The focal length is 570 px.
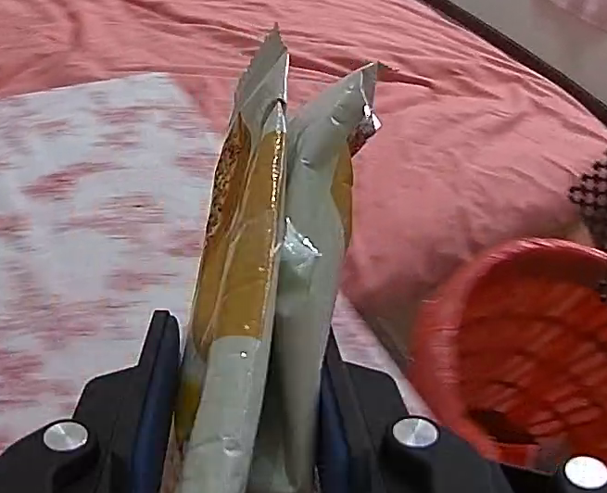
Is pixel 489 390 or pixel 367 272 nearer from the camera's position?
pixel 489 390

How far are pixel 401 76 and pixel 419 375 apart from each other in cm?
91.8

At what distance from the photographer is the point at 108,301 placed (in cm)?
31.0

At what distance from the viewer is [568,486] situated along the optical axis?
0.07 metres

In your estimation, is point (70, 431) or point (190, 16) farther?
point (190, 16)

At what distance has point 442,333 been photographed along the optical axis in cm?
35.5

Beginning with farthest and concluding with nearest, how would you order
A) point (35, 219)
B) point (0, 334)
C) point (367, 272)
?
point (367, 272) → point (35, 219) → point (0, 334)

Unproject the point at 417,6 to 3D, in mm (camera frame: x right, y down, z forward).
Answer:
(339, -672, 1511)

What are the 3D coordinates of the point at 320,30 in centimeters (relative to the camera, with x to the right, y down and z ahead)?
(4.5, -49.4, 125.0)

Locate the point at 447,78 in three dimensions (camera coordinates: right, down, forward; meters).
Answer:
(0.320, -0.359, 1.187)

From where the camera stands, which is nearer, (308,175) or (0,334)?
(308,175)

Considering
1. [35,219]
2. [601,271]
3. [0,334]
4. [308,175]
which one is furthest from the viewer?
[601,271]

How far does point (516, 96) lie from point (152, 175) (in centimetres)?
101.6

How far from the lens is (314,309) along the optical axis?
0.10 m

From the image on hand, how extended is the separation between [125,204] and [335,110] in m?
0.27

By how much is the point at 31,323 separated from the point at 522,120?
1.06 meters

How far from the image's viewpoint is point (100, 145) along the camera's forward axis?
0.40 metres

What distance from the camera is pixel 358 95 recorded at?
13.0 cm

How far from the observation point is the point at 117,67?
96.8 centimetres

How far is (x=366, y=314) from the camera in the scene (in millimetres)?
748

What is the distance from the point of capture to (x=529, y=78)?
1281 millimetres

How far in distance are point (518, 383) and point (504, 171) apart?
1.651ft

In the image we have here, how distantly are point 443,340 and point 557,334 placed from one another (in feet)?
0.69
